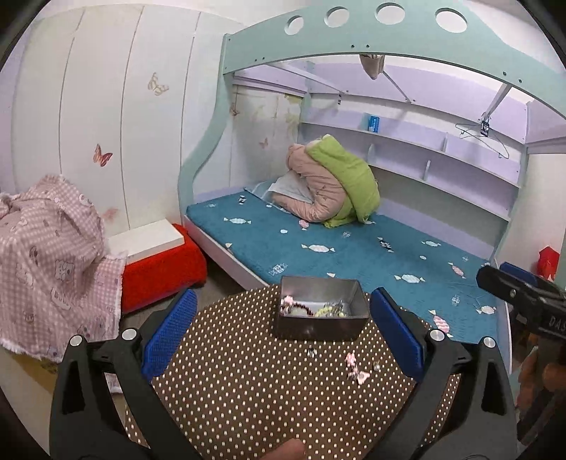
Question: Estimate the distance between the camera and the teal candy-print cover at pixel [353, 247]. [inches]
If something is missing from the image, reply "None".
Answer: 45.7 inches.

Question: How far is the spot at pixel [231, 326] away from the white box at pixel [147, 238], in inches? If something is missing from the image, reply "None".
Answer: 40.1 inches.

Question: Point to a grey metal box. If something is missing from the image, reply "None".
Answer: [320, 323]

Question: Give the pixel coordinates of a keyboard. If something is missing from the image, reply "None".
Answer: None

Question: Which is closer to where the photo was taken from, the spot at pixel [202, 201] or the spot at pixel [273, 163]?
Answer: The spot at pixel [202, 201].

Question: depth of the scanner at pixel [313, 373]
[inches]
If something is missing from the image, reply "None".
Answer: None

Question: Find the distance between the brown polka-dot table at pixel [240, 396] and the camera. [inches]
If something is missing from the image, reply "None".
Answer: 9.0 inches.

